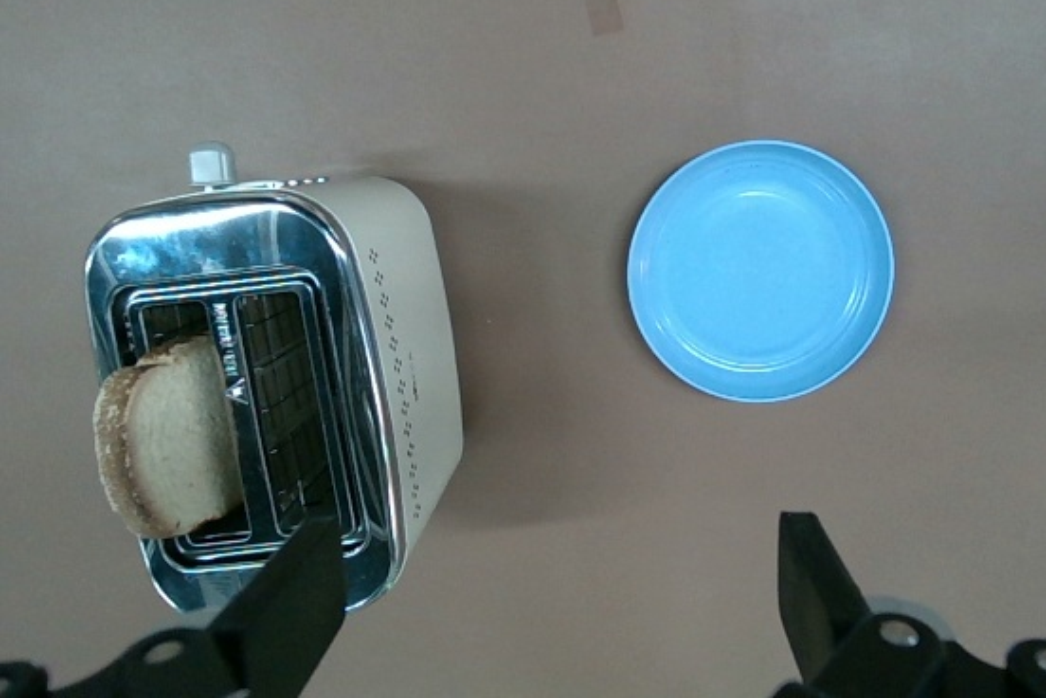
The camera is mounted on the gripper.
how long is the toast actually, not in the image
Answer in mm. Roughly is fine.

97

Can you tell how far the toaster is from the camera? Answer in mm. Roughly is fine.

413

